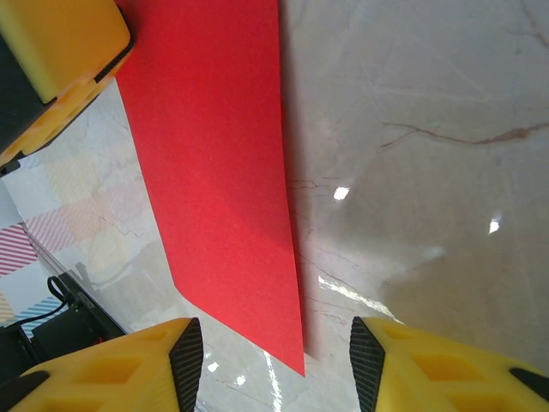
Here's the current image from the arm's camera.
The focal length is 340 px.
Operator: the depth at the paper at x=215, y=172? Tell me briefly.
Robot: Roughly 12.0 cm.
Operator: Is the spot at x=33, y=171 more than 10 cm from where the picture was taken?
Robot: yes
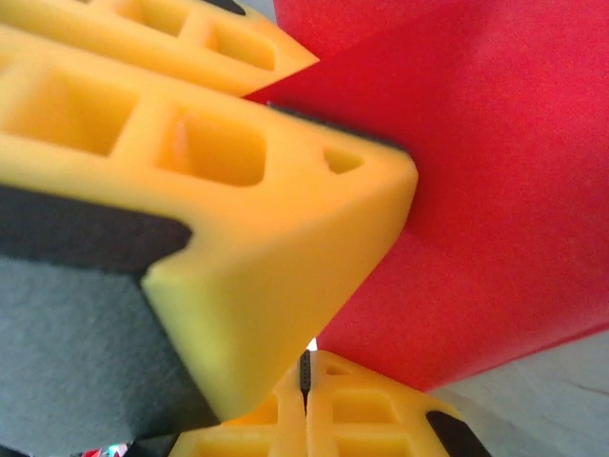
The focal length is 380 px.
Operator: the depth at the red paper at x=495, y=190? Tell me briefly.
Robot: Roughly 4.8 cm.
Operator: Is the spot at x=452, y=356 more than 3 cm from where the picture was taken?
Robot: yes
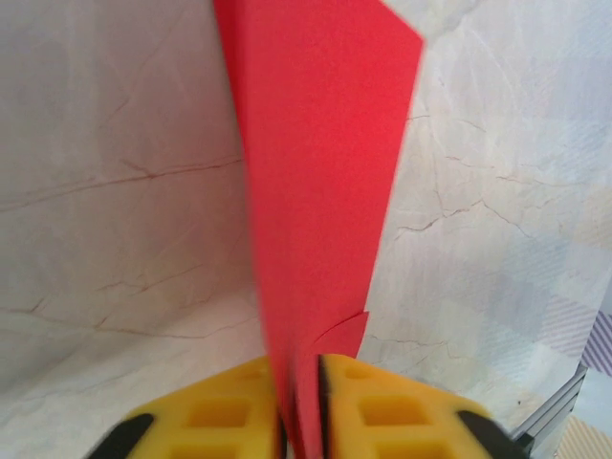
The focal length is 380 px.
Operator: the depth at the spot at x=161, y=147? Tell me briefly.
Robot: Roughly 8.9 cm.
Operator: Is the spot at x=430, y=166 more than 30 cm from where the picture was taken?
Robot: no
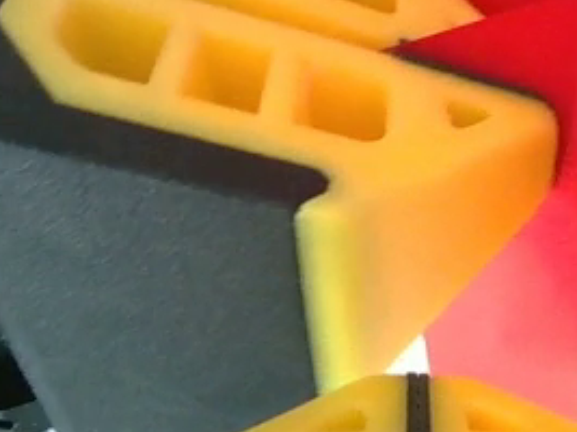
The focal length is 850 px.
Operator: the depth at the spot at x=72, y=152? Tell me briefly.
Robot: Roughly 7.5 cm.
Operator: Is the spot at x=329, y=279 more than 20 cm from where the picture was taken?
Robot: no
